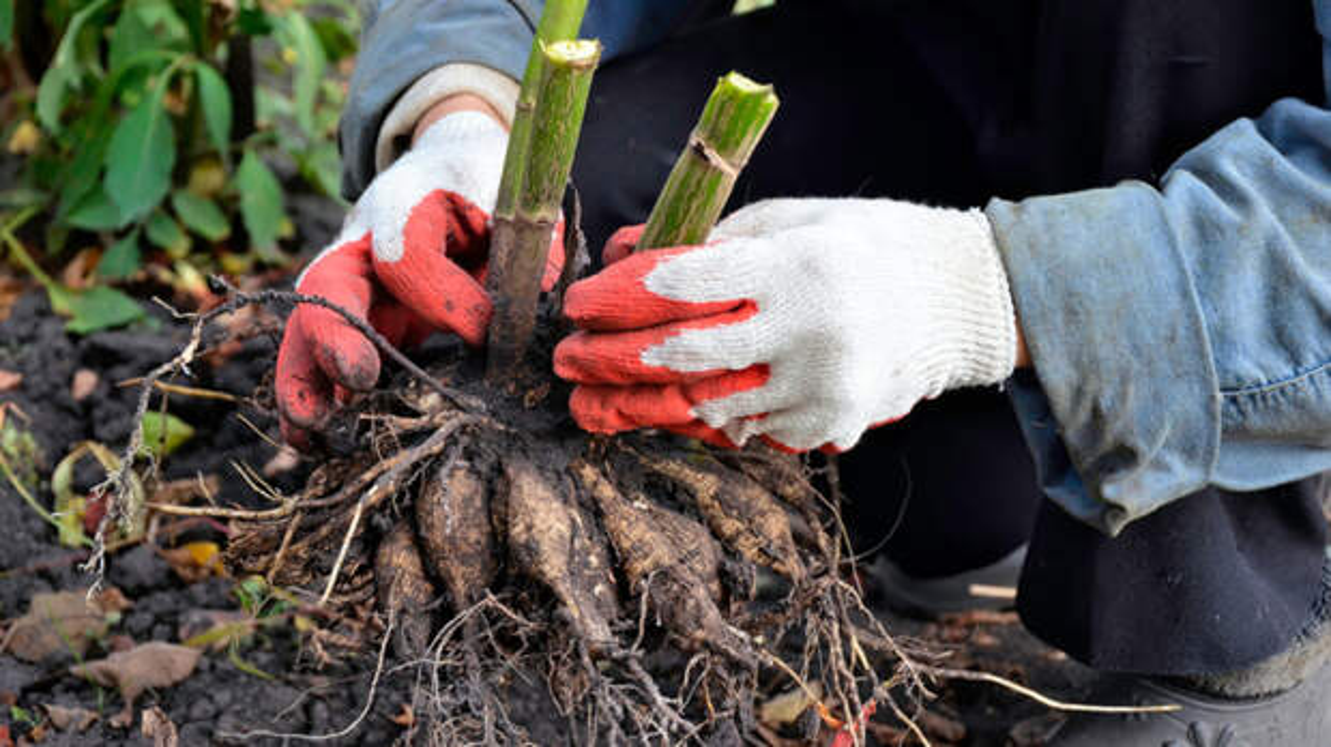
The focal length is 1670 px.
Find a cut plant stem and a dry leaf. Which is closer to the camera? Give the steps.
Cut plant stem: pixel (537, 200), depth ≈ 66.3 cm
Dry leaf: pixel (140, 672), depth ≈ 76.1 cm
Comparison: 66.3 < 76.1
Answer: cut plant stem
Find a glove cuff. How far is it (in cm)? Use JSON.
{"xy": [971, 310], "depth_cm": 66.5}
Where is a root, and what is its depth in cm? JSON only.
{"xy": [561, 550], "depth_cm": 68.8}
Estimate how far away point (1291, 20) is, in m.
0.691
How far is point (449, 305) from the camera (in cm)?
70.3
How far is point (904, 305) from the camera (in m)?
0.651
